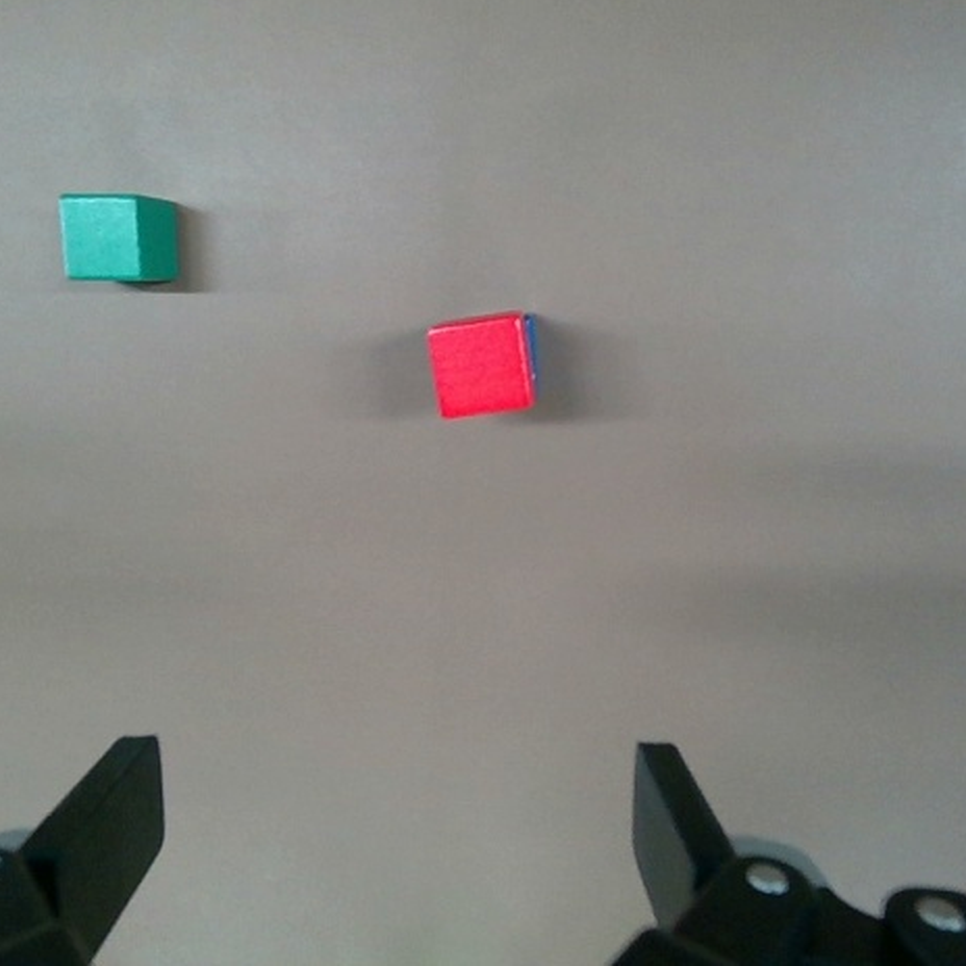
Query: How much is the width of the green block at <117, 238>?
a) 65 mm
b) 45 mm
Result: a
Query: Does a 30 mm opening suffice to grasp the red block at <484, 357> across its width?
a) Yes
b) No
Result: b
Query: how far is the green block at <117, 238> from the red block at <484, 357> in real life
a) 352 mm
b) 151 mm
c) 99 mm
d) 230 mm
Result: d
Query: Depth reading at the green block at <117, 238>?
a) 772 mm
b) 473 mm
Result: b
